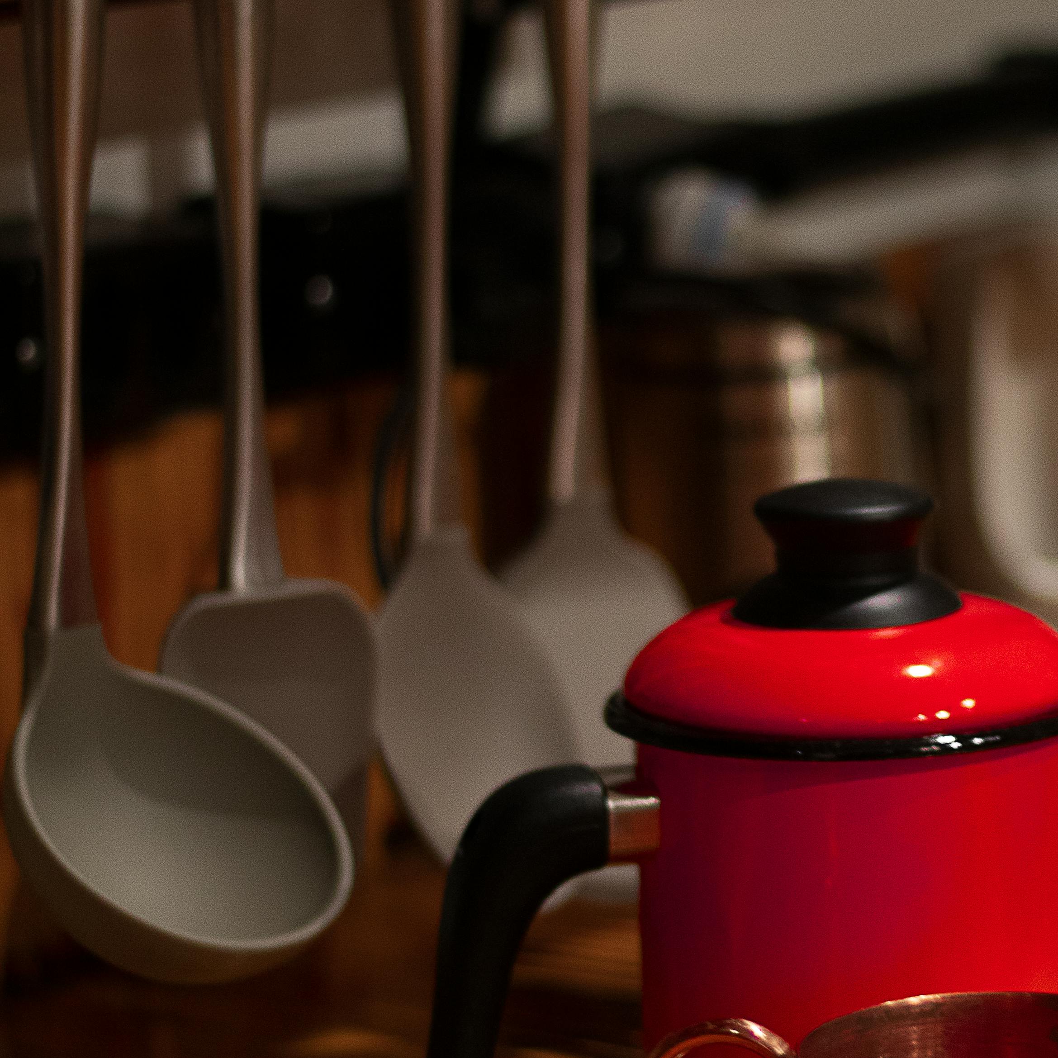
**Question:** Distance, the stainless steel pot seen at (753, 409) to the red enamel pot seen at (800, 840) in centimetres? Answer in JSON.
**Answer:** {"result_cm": 40.9}

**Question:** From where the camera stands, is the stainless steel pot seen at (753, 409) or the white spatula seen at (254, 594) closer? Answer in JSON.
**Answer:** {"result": "white spatula"}

